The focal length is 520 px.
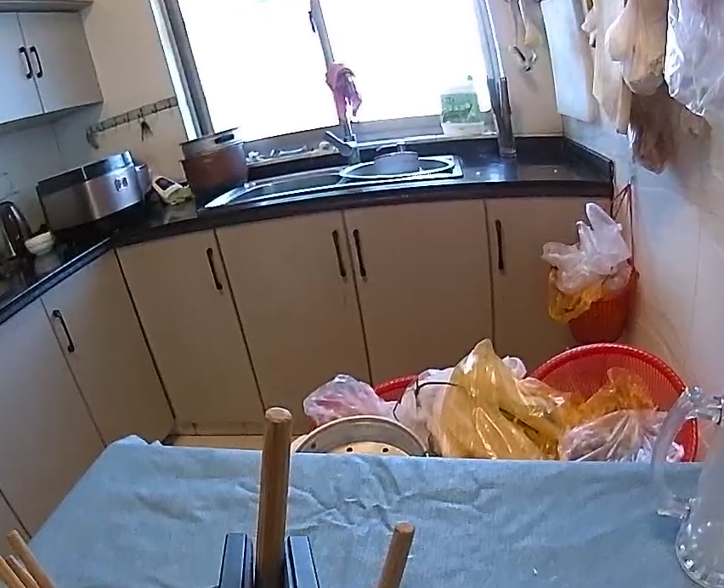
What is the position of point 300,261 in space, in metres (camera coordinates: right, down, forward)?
(-0.165, -0.090, 1.421)

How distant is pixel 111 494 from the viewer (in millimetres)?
456

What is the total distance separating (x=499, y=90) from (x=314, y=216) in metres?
0.79

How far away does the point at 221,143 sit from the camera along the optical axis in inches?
66.45

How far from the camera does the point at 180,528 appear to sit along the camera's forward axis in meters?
0.41

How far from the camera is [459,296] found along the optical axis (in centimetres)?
138.4

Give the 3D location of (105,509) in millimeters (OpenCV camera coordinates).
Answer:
(-250, 207, 436)

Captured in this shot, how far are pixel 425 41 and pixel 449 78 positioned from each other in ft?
0.52

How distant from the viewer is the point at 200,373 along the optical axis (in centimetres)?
163.9

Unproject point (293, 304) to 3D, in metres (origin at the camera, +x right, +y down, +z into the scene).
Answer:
(-0.193, 0.030, 1.476)

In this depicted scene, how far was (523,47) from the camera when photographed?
1.47 m

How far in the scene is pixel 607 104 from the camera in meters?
0.86

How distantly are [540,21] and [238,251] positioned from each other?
3.916 ft

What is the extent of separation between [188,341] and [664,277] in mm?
1349

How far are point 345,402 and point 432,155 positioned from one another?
1.13m

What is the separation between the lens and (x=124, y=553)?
0.38m

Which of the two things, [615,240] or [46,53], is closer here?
[615,240]

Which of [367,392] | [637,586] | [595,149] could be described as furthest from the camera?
[595,149]

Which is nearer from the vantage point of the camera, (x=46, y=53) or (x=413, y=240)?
(x=413, y=240)

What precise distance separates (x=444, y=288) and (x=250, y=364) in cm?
64.5

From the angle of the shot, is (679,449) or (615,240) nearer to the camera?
(679,449)

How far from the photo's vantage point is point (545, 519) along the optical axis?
38.4cm

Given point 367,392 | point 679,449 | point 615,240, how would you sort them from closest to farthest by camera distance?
point 679,449
point 367,392
point 615,240
